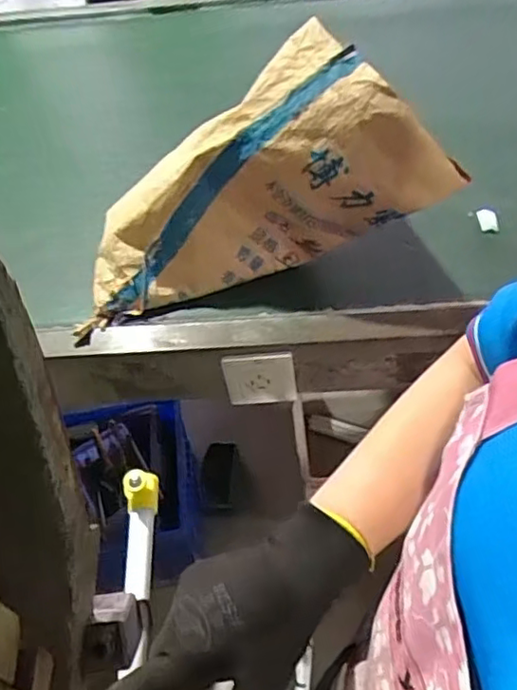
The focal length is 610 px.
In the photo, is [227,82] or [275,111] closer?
[275,111]

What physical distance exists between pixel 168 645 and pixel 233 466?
142.4cm

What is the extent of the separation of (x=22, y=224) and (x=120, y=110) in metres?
0.370

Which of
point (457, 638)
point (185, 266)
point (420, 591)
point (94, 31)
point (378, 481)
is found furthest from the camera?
point (94, 31)

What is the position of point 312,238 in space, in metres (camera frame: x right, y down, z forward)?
(0.072, -0.140, 0.816)

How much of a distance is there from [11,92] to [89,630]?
133.8 centimetres

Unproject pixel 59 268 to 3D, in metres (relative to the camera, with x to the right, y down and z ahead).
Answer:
(-0.296, -0.114, 0.919)

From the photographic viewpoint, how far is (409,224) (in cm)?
86.4

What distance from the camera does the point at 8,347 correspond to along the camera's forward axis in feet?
0.518

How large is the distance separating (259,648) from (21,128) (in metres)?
1.106

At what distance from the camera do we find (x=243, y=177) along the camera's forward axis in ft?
2.522

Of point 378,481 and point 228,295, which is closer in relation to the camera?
point 378,481

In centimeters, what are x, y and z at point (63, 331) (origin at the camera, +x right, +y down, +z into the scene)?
(-25.4, -1.7, 80.1)

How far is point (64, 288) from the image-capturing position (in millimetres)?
883

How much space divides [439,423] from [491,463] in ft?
0.509

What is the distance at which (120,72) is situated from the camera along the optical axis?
1.355 m

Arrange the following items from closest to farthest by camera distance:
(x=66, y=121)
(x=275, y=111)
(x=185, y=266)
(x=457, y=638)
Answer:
(x=457, y=638)
(x=275, y=111)
(x=185, y=266)
(x=66, y=121)

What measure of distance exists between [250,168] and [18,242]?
0.424 meters

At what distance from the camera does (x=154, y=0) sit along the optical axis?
171.2cm

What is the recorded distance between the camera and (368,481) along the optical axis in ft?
1.268

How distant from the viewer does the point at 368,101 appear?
0.682m

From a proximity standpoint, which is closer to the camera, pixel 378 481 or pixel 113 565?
pixel 378 481

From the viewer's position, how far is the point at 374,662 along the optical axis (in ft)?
1.056
